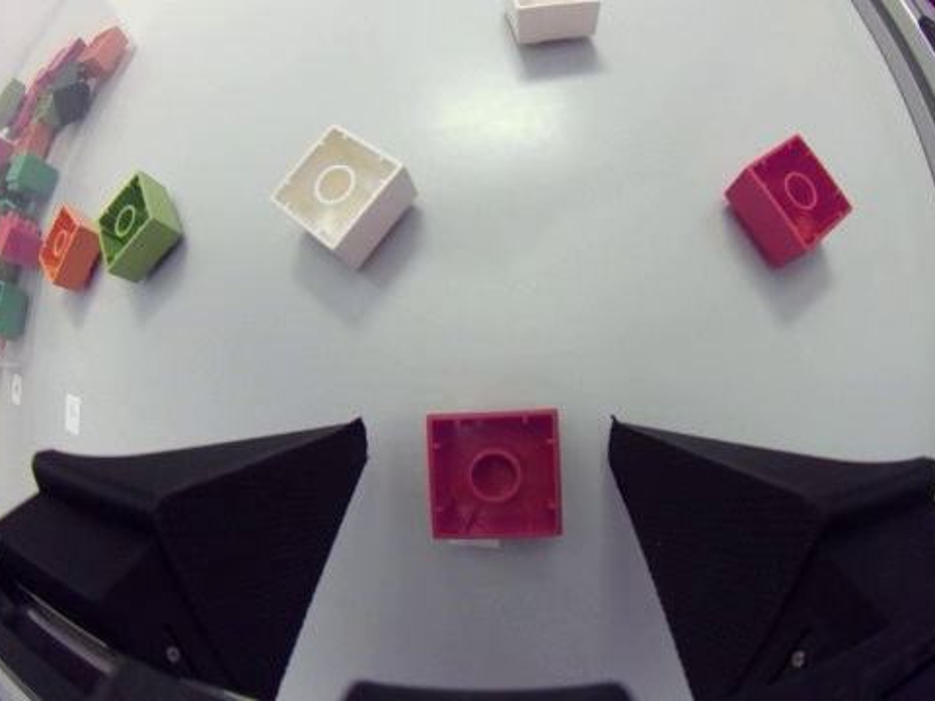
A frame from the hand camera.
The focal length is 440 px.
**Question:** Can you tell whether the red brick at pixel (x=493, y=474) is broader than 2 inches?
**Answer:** no

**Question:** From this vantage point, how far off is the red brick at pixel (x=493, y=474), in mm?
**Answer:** 105

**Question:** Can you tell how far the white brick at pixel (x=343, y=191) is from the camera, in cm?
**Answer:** 12.1

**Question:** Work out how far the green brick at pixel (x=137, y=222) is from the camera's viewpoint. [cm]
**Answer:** 13.2

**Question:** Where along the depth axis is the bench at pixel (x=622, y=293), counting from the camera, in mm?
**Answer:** 129

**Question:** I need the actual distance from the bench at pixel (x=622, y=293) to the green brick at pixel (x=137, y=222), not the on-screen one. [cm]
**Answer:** 18.1

